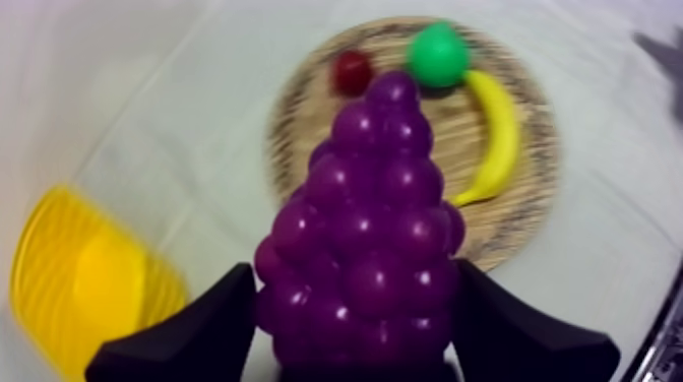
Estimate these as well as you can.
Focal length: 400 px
In image coordinates, is the yellow basket @ (96, 290) located right or left of the banana @ (496, 168)?
[a] right [b] left
[b]
In relation to the banana @ (496, 168), is the small red fruit @ (352, 68) right or left in the image?
[a] right [b] left
[b]
Is the small red fruit @ (352, 68) less wide than 80 millimeters?
[a] Yes [b] No
[a]
For the yellow basket @ (96, 290) to reach the small red fruit @ (352, 68), which vertical direction in the image does it need to move?
[a] up [b] down
[a]
To get the small red fruit @ (352, 68) onto the banana @ (496, 168), is the required image direction down or up?
[a] down [b] up
[a]
